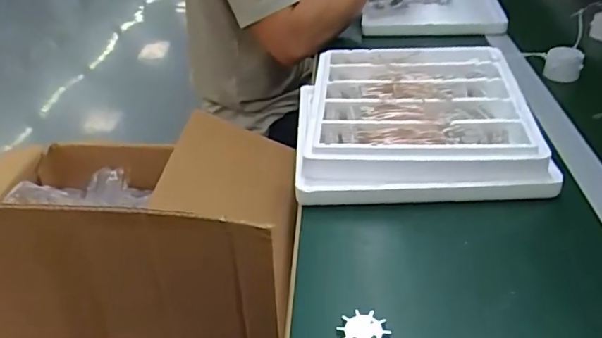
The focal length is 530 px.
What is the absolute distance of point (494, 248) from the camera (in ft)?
1.845

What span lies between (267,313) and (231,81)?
70.3cm

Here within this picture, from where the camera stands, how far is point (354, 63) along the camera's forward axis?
2.434 feet

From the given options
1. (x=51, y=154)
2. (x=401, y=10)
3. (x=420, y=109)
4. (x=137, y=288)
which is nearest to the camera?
(x=137, y=288)

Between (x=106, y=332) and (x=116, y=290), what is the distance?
0.069 metres

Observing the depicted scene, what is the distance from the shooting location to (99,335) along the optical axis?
57.4cm

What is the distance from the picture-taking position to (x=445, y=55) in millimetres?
733

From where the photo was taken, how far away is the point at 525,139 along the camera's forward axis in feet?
1.786

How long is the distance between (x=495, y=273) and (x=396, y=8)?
2.186 feet

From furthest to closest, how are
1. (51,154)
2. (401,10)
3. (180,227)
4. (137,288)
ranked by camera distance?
(401,10)
(51,154)
(137,288)
(180,227)

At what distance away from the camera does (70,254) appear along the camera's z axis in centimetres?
50.9

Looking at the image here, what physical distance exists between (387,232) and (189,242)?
213 millimetres

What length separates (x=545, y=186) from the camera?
0.541 meters

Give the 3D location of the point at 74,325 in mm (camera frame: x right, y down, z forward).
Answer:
(-241, 167, 566)

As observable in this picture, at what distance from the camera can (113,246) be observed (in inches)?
19.61

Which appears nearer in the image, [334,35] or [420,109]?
[420,109]

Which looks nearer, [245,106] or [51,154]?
[51,154]

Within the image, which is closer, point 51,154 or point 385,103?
point 385,103

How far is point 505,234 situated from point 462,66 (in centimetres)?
25.1

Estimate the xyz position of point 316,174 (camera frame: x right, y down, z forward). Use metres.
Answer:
(0.017, 0.006, 0.576)

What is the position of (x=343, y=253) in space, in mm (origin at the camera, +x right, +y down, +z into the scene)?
(46, 92, 578)

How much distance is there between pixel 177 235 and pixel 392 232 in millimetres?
228

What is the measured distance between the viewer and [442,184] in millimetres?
548
